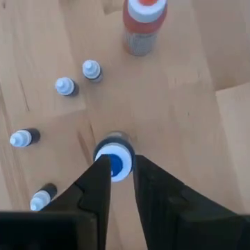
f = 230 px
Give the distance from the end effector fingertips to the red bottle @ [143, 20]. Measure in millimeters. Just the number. 111
